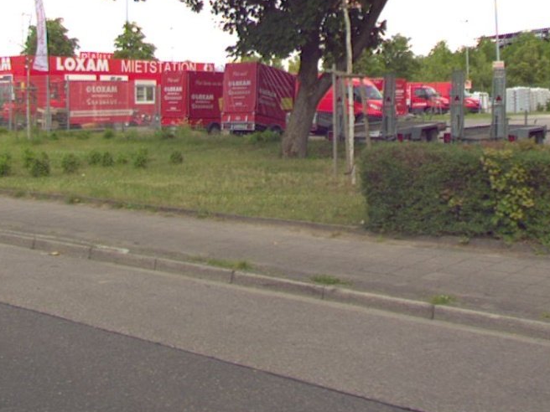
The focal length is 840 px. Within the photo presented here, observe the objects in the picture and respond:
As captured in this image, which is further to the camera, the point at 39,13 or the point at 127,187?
the point at 39,13

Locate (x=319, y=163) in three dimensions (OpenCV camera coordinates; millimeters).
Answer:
(969, -926, 18753)

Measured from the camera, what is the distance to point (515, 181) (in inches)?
326

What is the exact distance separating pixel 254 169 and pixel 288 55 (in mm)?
2835

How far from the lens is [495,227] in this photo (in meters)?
8.47

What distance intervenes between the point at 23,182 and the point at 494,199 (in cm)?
961

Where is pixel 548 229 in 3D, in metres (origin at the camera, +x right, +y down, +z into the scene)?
(2.61, 0.20, 8.18)

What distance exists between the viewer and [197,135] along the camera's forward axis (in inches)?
1071

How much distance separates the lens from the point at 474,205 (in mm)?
8580

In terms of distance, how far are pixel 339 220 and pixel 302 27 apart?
8743 mm

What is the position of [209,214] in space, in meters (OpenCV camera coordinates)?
(-0.85, 0.10, 10.89)

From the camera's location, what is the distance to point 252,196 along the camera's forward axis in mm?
13337

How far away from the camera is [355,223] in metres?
9.94

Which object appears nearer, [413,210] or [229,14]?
[413,210]

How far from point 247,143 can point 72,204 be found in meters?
12.0

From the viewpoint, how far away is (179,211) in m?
11.4

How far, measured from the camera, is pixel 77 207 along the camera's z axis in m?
12.4

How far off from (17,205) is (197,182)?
3.64 metres

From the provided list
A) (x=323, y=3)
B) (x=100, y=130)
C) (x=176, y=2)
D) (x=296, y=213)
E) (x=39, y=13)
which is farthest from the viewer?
(x=100, y=130)

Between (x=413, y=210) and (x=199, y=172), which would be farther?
(x=199, y=172)

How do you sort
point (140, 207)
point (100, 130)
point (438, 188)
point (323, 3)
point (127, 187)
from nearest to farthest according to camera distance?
1. point (438, 188)
2. point (140, 207)
3. point (127, 187)
4. point (323, 3)
5. point (100, 130)

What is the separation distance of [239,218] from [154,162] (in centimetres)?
1019

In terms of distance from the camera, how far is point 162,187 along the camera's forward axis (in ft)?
47.2
